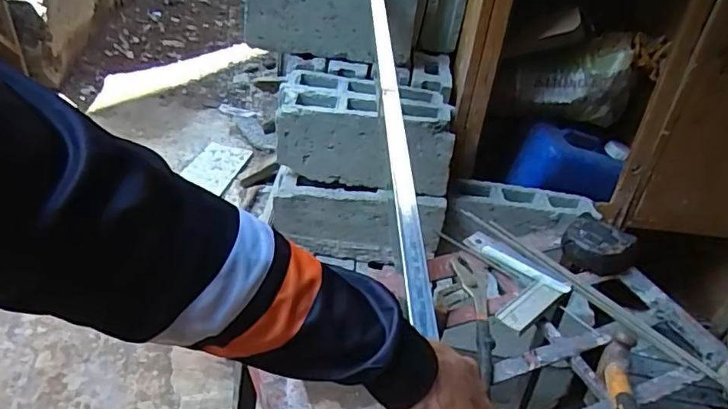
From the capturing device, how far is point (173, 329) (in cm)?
35.2

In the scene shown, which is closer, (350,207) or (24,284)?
(24,284)

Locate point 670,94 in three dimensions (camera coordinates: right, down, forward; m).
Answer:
(0.717, -0.257, 1.292)

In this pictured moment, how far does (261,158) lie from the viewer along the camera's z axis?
223.5cm

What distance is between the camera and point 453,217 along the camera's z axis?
1.291 metres

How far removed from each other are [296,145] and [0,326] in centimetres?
104.1

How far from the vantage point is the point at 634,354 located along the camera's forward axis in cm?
63.0

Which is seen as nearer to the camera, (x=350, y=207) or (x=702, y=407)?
(x=702, y=407)

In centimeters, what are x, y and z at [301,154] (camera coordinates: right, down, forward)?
(-13.8, -11.2, 124.4)

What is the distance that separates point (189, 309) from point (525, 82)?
1.231m

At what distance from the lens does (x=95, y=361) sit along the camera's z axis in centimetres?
150.7

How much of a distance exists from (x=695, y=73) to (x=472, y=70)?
50.3cm

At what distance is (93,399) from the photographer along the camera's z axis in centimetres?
143.2

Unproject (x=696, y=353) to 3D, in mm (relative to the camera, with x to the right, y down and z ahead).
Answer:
(398, 178, 662)

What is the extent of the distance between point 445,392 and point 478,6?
111.0 centimetres

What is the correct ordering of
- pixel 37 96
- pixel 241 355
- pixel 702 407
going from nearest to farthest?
pixel 37 96 < pixel 241 355 < pixel 702 407

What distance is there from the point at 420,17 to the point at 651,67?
1.919 feet

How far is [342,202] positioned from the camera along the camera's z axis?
128.4cm

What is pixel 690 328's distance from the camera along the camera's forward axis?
2.261 feet

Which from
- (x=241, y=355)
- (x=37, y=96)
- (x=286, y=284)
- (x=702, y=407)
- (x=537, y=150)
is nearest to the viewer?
(x=37, y=96)

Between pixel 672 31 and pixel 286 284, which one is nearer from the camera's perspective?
pixel 286 284

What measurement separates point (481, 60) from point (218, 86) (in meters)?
1.650

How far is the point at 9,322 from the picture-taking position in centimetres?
157.3
